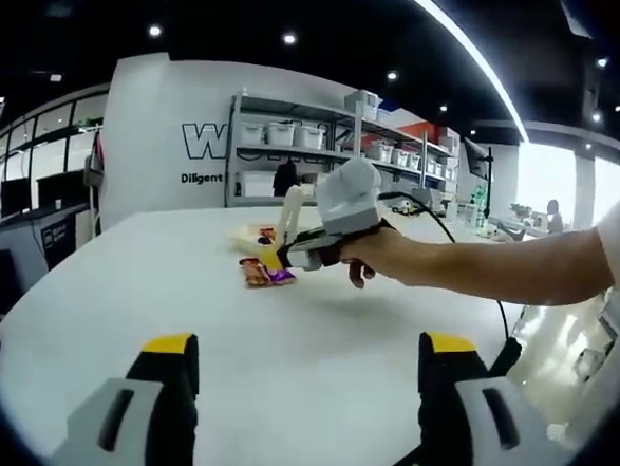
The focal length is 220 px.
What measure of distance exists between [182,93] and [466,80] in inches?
168.54

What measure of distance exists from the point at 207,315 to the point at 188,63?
3.068 metres

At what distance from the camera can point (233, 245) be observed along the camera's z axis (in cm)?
50.4

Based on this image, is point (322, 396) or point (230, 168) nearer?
point (322, 396)

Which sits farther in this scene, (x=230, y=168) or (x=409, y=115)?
(x=409, y=115)

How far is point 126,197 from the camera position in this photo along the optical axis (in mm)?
1858

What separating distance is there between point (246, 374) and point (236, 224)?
0.627 meters

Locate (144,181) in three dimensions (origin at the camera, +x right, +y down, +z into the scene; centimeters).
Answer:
(-188.0, -60.3, 197.3)

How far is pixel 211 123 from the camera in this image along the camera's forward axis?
226.3 centimetres

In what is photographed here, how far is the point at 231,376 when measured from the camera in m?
0.152

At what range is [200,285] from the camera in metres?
0.301

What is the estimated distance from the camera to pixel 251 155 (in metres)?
2.604

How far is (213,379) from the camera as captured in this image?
0.144 meters

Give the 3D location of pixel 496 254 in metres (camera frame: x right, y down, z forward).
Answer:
(0.202, 0.021, 0.177)

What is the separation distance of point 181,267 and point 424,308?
0.408m

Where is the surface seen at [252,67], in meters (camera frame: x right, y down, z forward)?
(-0.748, -2.224, 2.306)

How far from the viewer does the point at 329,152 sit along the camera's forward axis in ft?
8.066

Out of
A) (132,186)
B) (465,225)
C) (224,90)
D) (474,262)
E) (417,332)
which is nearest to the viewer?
(474,262)

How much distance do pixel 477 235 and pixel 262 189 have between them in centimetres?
203.8

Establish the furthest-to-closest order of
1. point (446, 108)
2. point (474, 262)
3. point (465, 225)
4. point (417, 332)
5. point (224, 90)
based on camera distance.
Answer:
point (446, 108)
point (224, 90)
point (465, 225)
point (417, 332)
point (474, 262)

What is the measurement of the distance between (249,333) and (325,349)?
82 millimetres

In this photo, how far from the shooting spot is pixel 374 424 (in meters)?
0.112

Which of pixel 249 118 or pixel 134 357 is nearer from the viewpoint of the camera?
pixel 134 357
